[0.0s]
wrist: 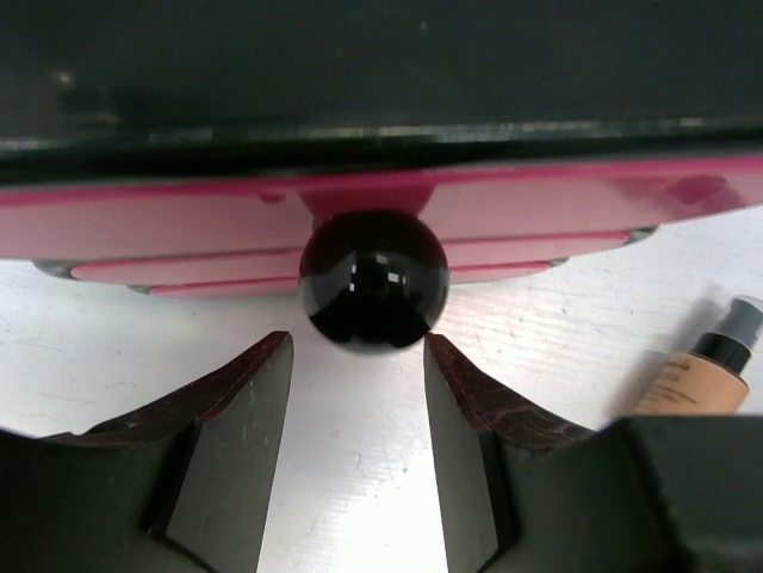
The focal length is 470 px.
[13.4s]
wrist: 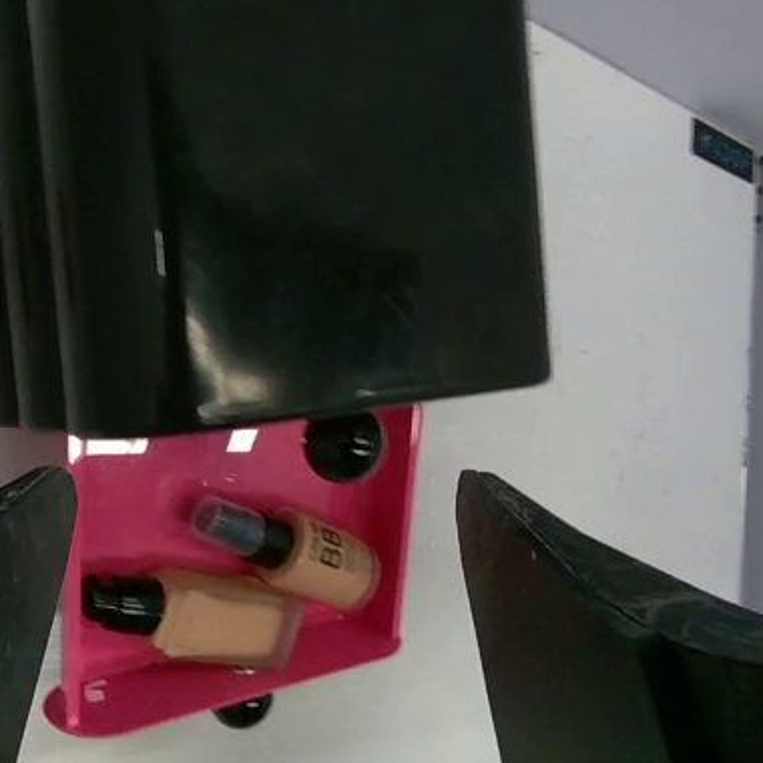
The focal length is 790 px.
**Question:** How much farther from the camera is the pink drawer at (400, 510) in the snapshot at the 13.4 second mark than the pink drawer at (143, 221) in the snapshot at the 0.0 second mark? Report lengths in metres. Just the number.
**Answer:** 0.295

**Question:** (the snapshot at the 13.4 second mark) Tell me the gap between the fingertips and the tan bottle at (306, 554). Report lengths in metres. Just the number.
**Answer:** 0.208

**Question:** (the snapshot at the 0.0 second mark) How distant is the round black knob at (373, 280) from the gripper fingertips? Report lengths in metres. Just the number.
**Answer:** 0.061

